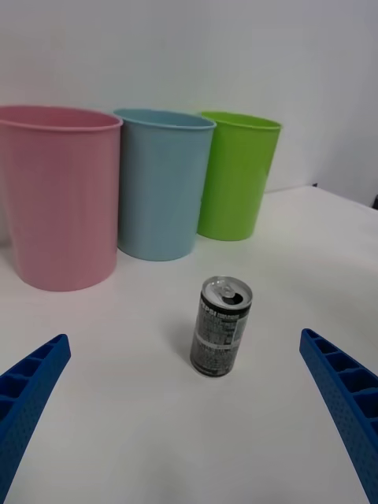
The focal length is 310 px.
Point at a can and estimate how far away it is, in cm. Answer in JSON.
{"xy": [224, 310], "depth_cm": 29.2}
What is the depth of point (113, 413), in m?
0.29
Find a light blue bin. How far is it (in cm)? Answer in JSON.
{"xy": [163, 168], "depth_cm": 45.1}
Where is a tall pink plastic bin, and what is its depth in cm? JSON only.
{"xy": [59, 184], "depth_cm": 36.2}
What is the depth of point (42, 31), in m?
0.42
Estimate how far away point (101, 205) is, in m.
0.41
